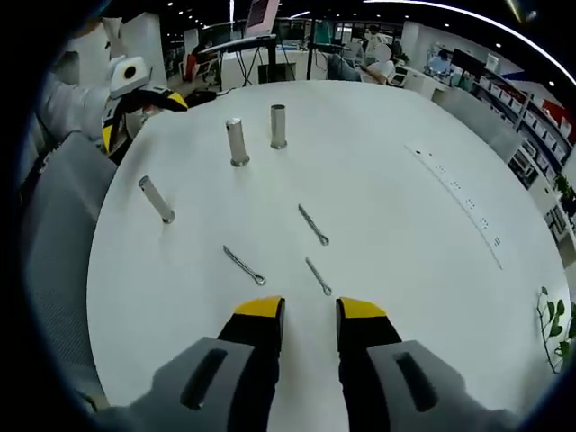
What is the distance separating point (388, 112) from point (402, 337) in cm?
50.4

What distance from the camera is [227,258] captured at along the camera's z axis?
0.540ft

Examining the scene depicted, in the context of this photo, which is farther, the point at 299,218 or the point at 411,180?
the point at 411,180

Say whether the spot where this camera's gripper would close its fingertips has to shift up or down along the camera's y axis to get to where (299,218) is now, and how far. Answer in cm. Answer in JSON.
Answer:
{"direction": "up", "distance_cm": 6.0}

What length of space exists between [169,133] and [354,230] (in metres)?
0.415

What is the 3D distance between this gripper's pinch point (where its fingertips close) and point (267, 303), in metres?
0.035

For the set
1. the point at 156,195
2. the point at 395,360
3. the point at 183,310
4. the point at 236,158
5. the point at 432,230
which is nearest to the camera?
the point at 395,360

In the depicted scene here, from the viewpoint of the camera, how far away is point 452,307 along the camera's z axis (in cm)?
13.6

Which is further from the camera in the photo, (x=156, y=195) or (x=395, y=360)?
(x=156, y=195)

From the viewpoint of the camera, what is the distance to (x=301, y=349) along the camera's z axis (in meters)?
0.122

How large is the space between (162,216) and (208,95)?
0.424 meters

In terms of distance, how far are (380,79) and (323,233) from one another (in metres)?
2.336

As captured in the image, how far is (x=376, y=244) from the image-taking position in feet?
0.594

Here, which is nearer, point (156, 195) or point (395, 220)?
point (156, 195)

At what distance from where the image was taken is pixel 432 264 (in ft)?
0.549

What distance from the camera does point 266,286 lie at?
15.2cm

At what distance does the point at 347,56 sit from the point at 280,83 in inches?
75.91

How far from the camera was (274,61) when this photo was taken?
657mm

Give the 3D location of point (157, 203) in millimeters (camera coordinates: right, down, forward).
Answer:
(-150, -13, 158)

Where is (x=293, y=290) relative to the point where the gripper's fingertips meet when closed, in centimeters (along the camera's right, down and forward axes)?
(-1.0, 0.0, 2.6)

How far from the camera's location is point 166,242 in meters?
0.168

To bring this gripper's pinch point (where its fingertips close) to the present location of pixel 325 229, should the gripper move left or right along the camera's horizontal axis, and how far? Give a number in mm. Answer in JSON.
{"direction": "right", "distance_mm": 20}

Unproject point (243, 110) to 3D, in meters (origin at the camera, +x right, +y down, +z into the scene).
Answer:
(-0.129, -0.237, 0.363)

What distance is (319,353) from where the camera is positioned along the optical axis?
0.393 ft

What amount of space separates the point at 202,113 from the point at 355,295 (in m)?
0.475

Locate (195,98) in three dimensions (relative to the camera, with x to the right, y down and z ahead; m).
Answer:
(-0.292, -0.327, 0.391)

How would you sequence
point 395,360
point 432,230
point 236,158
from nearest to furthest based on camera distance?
point 395,360 < point 432,230 < point 236,158
